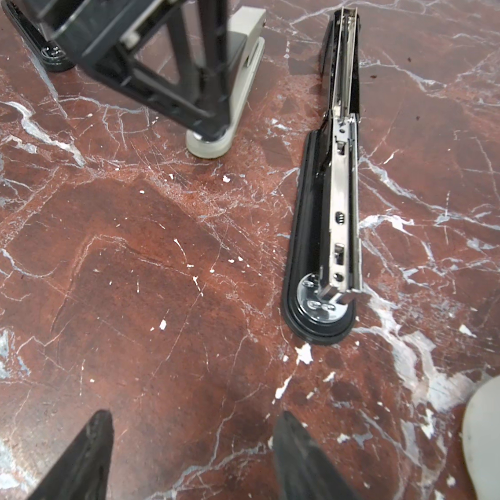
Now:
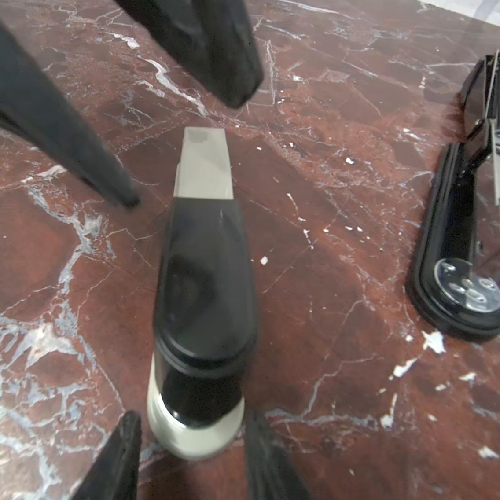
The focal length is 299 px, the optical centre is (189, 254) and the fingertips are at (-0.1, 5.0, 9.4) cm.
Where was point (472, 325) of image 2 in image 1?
[328, 334]
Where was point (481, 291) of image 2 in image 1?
[331, 304]
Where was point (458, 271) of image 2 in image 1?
[315, 286]
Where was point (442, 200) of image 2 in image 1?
[304, 205]
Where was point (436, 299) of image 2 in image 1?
[300, 319]
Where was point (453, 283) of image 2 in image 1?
[311, 300]
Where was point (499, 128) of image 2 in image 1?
[342, 116]
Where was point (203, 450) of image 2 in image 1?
out of view
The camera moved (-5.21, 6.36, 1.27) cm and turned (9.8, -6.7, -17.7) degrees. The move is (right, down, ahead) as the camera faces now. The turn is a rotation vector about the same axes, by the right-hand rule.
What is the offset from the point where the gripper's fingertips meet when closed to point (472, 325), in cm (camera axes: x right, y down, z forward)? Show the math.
Match in image 1: (328, 334)
Lens distortion: small
With the camera's turn undone = (328, 334) rotated by (-9.8, 6.7, 17.7) degrees = (341, 450)
Disparity in x = 341 - 472 = -131 px
Pixels from centre = 341 - 189 = 152 px
Depth = (focal length · move right - pixels from centre · move ahead) / disparity = (299 · (-5.21) - 152 · 1.27) / (-131) = (-1557.79 - 193.04) / (-131) = -1750.83 / (-131) = 13.4 cm
Right of the camera ≈ 12.8 cm
Down from the camera ≈ 3.0 cm
From the fingertips = (right, down, depth) - fingertips = (12.8, 3.0, 13.4) - (-0.1, 5.0, 9.4) = (12.9, -2.0, 4.0) cm
Would closing now pinch that exact spot? no
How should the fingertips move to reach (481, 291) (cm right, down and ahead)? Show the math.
Match in image 1: (331, 304)
Lens distortion: small
With the camera's turn undone = (331, 304) rotated by (-9.8, 6.7, 17.7) degrees = (353, 416)
Disparity in x = 353 - 481 = -128 px
Pixels from centre = 353 - 189 = 164 px
Depth = (focal length · move right - pixels from centre · move ahead) / disparity = (299 · (-5.21) - 164 · 1.27) / (-128) = (-1557.79 - 208.28) / (-128) = -1766.07 / (-128) = 13.8 cm
Right of the camera ≈ 13.6 cm
Down from the camera ≈ 1.6 cm
From the fingertips = (right, down, depth) - fingertips = (13.6, 1.6, 13.8) - (-0.1, 5.0, 9.4) = (13.7, -3.4, 4.4) cm
Would closing now pinch that exact spot? no
